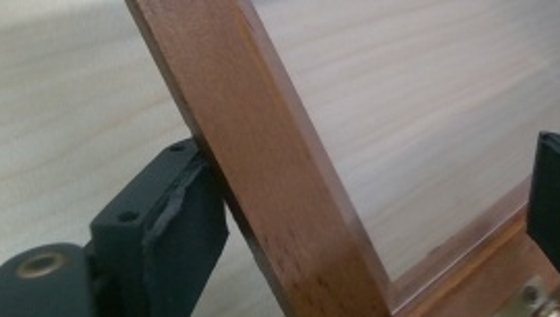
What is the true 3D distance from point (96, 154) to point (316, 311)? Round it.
10 cm
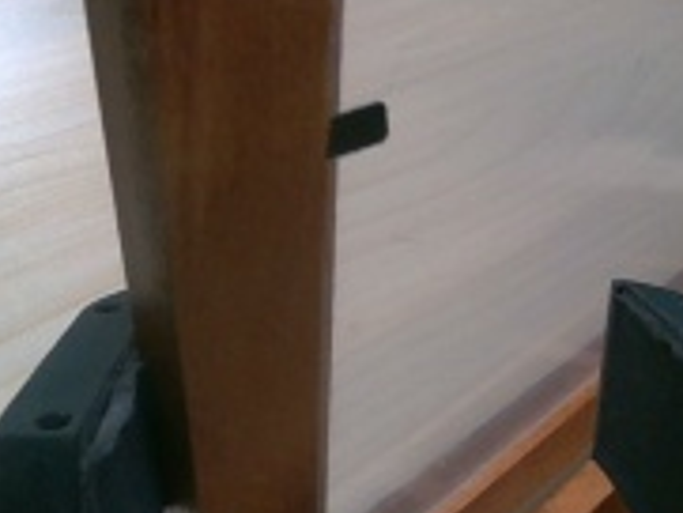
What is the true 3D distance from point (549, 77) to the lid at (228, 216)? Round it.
6 cm
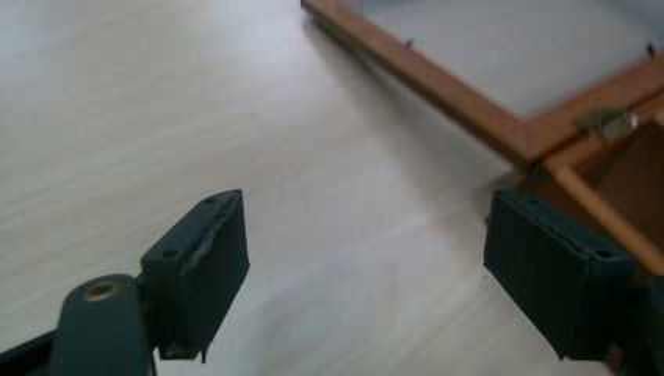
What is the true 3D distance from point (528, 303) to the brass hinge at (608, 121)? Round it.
11 cm
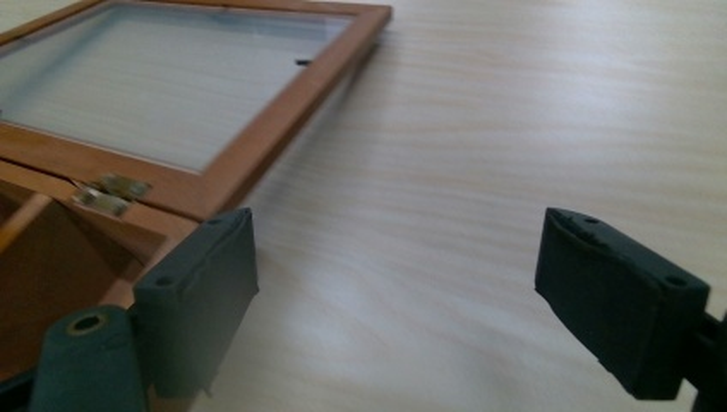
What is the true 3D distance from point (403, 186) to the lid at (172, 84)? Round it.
18 cm
